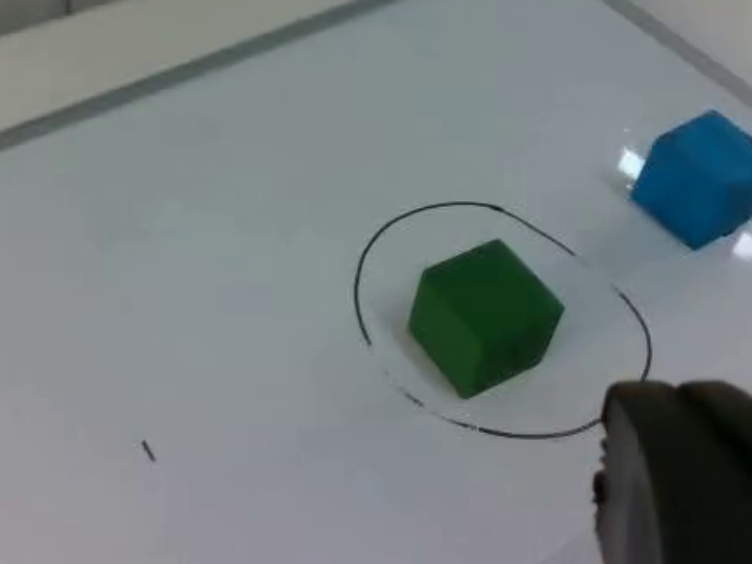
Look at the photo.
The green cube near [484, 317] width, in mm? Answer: 68 mm
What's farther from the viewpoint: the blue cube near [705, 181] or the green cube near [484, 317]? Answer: the blue cube
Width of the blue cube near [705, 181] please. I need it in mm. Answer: 67 mm
